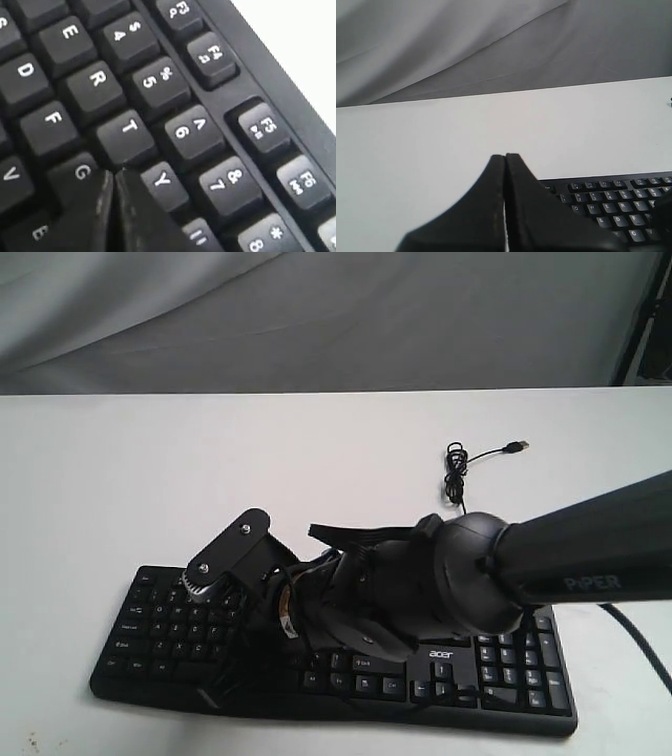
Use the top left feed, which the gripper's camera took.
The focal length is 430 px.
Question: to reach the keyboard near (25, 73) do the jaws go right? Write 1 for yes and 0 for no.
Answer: 0

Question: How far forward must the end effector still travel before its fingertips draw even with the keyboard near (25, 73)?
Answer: About 1.3 inches.

